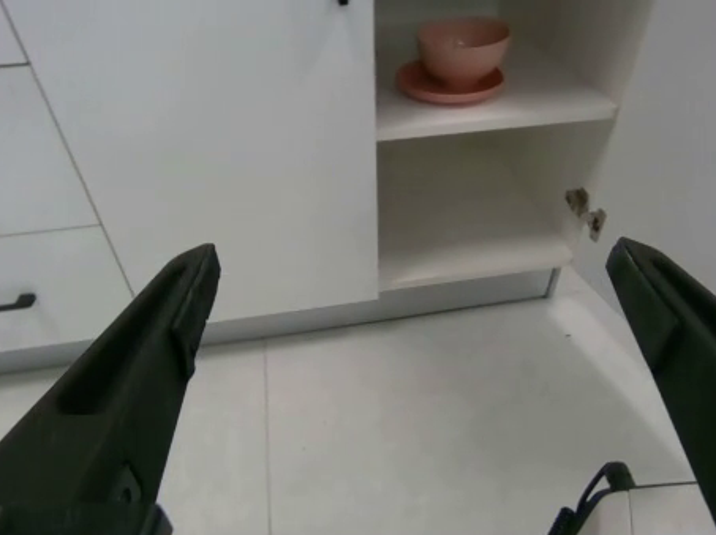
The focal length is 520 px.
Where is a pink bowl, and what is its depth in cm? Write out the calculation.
Location: (479, 33)
Endpoints: (421, 53), (504, 53)
Size in the image = 504 - 421 = 83 px
Real size ≈ 12.5 cm
Distance from the camera = focal length · real size / size in the image = 520 · 12.5 / 83 = 78.3 cm
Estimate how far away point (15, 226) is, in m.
0.69
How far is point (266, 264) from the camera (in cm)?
80.1
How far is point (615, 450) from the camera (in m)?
0.80
